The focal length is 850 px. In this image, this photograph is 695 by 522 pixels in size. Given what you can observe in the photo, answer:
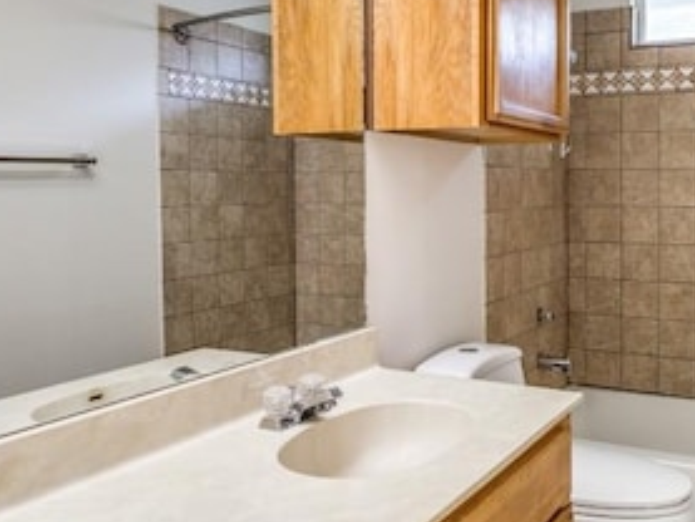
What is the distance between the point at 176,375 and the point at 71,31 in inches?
22.3

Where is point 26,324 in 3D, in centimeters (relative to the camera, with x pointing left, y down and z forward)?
(44, 9, 121)

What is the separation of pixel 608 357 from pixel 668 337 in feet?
0.87

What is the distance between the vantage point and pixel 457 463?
129cm

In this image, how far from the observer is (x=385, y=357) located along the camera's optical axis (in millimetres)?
2110

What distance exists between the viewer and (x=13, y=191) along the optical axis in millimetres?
1189

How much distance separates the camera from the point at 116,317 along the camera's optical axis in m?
1.37

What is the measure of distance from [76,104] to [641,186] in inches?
107

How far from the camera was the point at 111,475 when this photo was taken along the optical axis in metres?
1.28

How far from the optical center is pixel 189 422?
1.46 meters

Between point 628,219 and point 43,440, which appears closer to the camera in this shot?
point 43,440

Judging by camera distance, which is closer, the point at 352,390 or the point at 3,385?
the point at 3,385

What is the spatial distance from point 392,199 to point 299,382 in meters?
0.68

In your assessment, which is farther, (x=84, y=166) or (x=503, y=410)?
(x=503, y=410)

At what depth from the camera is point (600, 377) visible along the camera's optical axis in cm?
357

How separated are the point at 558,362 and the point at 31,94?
212 centimetres

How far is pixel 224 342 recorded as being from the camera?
1.59m

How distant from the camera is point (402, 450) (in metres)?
1.67

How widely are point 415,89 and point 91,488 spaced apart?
1.11 m

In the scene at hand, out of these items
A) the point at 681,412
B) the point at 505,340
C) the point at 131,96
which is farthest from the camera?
the point at 681,412

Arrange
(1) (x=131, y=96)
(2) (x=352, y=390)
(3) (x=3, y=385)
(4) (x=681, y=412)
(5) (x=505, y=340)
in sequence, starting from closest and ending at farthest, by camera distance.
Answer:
(3) (x=3, y=385)
(1) (x=131, y=96)
(2) (x=352, y=390)
(5) (x=505, y=340)
(4) (x=681, y=412)

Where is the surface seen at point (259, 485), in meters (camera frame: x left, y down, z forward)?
(0.13, 0.33, 1.22)

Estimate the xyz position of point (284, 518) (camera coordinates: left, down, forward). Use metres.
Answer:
(0.08, 0.33, 1.08)
